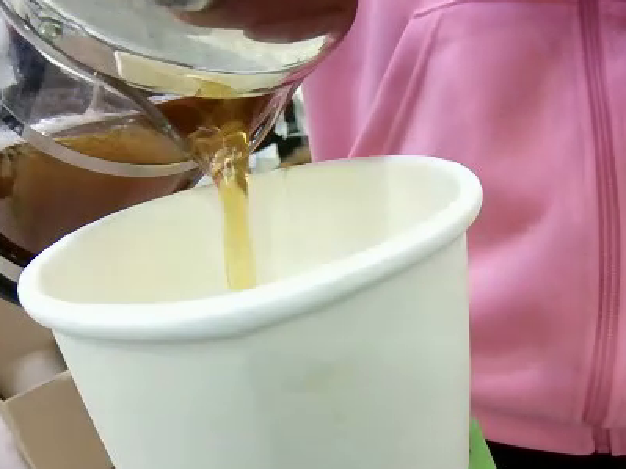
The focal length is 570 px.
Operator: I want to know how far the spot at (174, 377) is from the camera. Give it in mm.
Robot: 72
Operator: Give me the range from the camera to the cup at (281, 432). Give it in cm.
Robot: 7.5
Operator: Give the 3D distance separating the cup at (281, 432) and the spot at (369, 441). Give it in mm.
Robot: 14
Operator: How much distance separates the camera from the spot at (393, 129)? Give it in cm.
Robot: 33.4
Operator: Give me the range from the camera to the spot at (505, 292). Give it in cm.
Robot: 29.8
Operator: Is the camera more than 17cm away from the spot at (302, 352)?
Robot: Nope.
